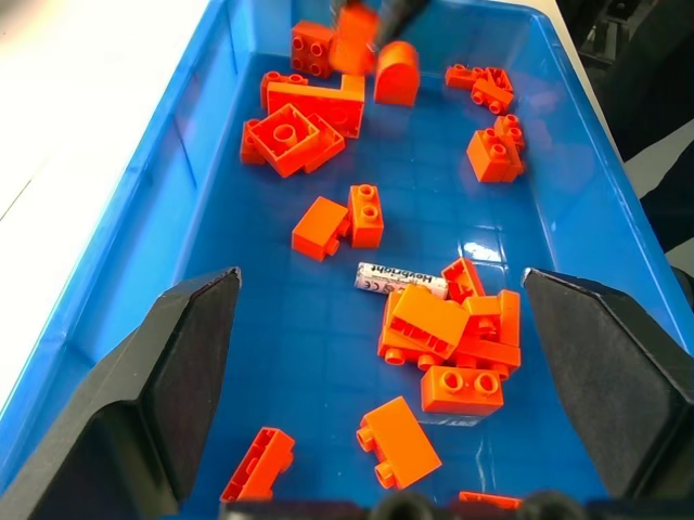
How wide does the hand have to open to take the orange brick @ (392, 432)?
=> 20 mm
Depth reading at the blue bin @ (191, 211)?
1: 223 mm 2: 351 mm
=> 1
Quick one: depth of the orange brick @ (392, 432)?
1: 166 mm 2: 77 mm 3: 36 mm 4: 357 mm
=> 1
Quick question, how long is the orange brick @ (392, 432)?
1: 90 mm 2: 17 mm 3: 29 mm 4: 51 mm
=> 3
